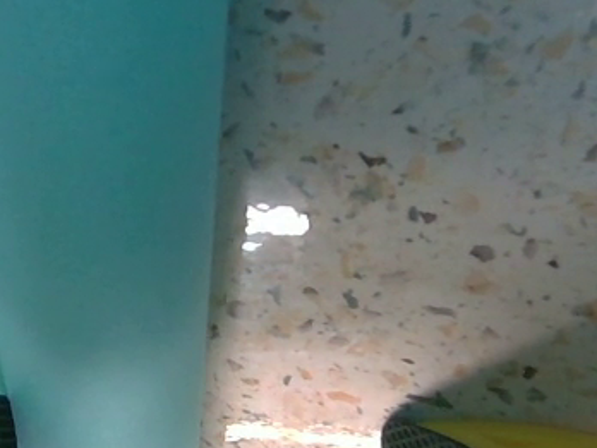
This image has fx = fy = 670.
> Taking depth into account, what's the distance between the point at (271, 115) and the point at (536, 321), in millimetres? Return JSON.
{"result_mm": 38}
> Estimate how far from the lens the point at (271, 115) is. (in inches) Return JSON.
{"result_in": 2.8}
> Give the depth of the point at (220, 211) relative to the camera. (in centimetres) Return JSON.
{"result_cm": 7.8}
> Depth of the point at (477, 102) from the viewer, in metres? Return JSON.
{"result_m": 0.067}
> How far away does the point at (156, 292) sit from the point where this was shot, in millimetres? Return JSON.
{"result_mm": 83}
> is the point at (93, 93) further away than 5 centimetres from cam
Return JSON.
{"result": true}
